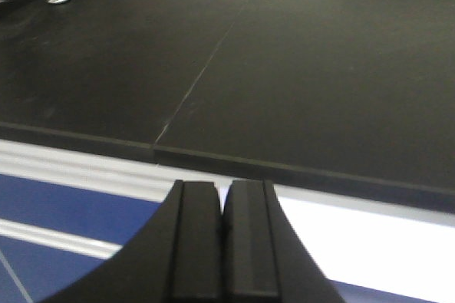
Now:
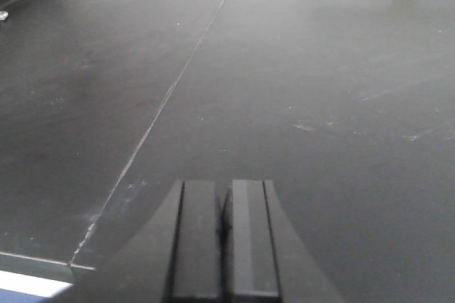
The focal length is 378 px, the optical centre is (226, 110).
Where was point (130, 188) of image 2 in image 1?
[192, 104]
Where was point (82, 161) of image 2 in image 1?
[153, 88]
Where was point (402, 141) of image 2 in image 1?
[408, 80]
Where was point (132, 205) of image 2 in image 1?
[194, 115]
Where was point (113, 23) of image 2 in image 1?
out of view
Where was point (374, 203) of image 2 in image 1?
[380, 118]
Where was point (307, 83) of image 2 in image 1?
[333, 41]
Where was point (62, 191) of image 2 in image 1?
[141, 105]
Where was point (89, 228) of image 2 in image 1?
[164, 127]
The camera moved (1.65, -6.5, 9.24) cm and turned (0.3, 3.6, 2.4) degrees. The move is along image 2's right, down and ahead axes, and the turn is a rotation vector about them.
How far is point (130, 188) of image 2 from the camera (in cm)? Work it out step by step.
In image 1: (192, 104)
Lens distortion: small
With the camera's turn undone = (192, 104) rotated by (-0.3, -3.6, -2.4) degrees = (168, 108)
Shift in y = 108 − 188 = -80 px
Pixels from centre = 108 − 110 = -2 px
Depth = (focal length × move down − pixels from centre × move ahead) ÷ shift = (378 × (-6.5) − (-2) × 9.24) ÷ (-80) = (-2457 − (-18.48)) ÷ (-80) = -2438.52 ÷ (-80) = 30.5 cm
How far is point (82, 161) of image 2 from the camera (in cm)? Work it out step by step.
In image 1: (153, 88)
Lens distortion: small
With the camera's turn undone = (153, 88) rotated by (-0.3, -3.6, -2.4) degrees = (127, 93)
Shift in y = 93 − 161 = -68 px
Pixels from centre = 93 − 110 = -17 px
Depth = (focal length × move down − pixels from centre × move ahead) ÷ shift = (378 × (-6.5) − (-17) × 9.24) ÷ (-68) = (-2457 − (-157.08)) ÷ (-68) = -2299.92 ÷ (-68) = 33.8 cm
